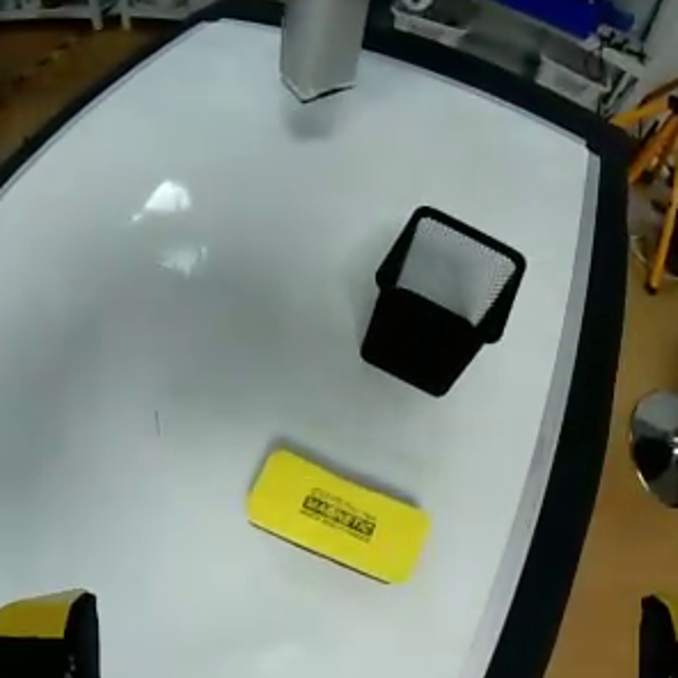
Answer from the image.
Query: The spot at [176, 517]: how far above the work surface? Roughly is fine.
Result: About 0 cm.
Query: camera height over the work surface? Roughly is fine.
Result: About 32 cm.
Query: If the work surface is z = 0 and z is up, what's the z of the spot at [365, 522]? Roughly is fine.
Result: About 3 cm.
